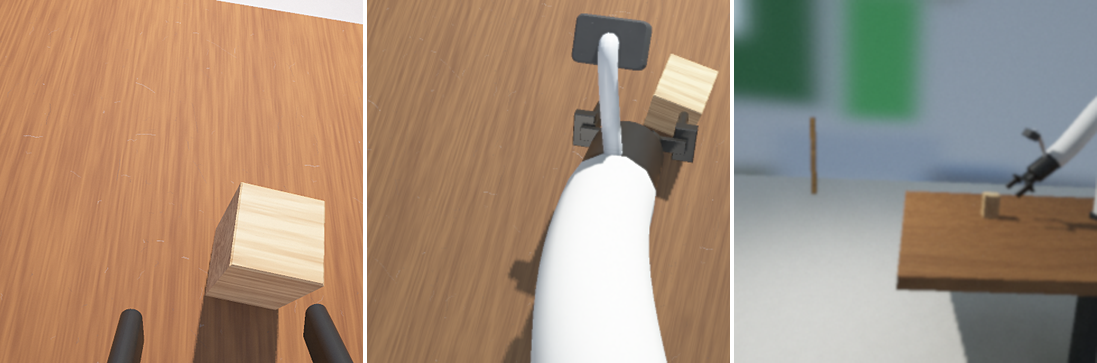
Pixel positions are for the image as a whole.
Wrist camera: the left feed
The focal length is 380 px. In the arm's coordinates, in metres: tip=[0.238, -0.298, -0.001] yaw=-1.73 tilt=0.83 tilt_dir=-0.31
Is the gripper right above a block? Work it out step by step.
Block: at (268, 248)
Spot straight below the gripper: (193, 343)
Gap right in the image ≈ 0.029 m
Gap up in the image ≈ 0.040 m
Image right, in the arm's axes = (cos(yaw), sin(yaw)) = (cos(-1.73), sin(-1.73)) = (-0.159, -0.987)
Image up, in the arm's axes = (-sin(yaw), cos(yaw)) = (0.987, -0.159)
Move = gap right * image right + gap up * image up = 0.029 * (-0.159, -0.987) + 0.040 * (0.987, -0.159) = (0.035, -0.035) m
Goal = tip + move = (0.238, -0.298) + (0.035, -0.035) = (0.273, -0.333) m
Length of the move = sqrt(0.035^2 + (-0.035)^2) = 0.049 m
Lined up (within 0.02 m)? 0.049 >= 0.02, so no
